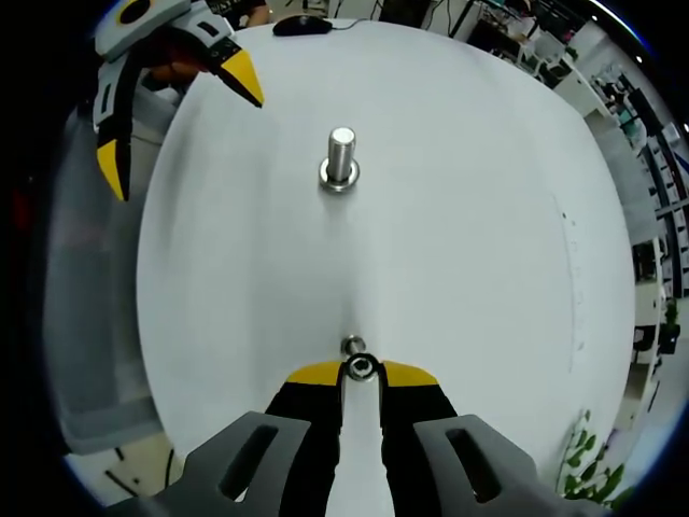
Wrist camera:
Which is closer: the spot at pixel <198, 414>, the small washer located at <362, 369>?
small washer located at <362, 369>
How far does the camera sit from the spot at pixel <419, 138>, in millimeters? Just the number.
224
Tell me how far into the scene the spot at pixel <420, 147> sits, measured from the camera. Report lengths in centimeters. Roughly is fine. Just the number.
22
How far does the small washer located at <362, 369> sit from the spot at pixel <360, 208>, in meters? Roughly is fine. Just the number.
0.14
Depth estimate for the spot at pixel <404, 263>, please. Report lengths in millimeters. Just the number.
198
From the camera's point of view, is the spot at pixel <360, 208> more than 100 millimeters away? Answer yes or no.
yes
